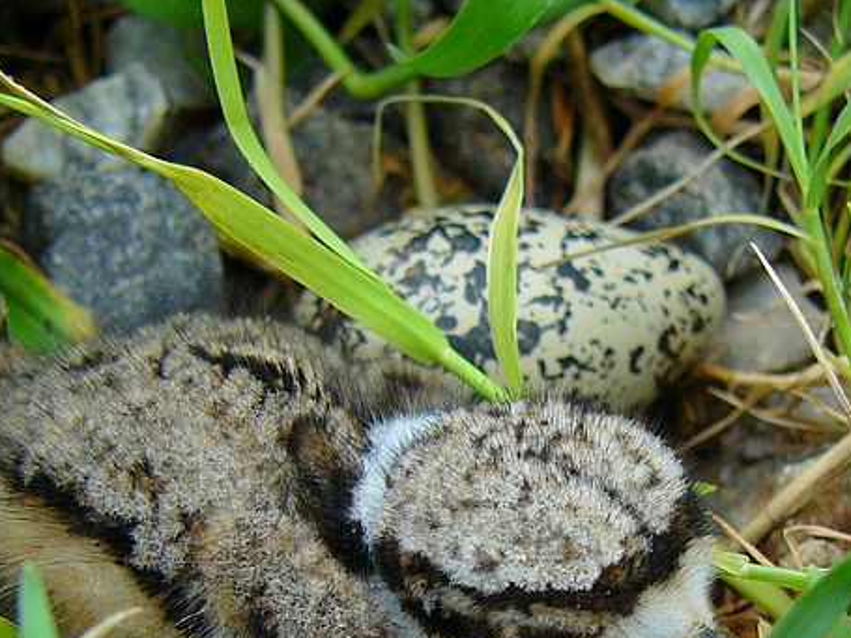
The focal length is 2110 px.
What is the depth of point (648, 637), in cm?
16.7
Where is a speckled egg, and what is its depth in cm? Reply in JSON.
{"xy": [558, 300], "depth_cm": 20.2}
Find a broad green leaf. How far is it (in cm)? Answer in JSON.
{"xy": [287, 251], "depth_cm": 18.4}
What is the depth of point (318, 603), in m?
0.170
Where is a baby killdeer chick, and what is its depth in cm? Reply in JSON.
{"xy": [341, 547], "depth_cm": 17.3}
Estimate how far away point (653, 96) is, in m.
0.225
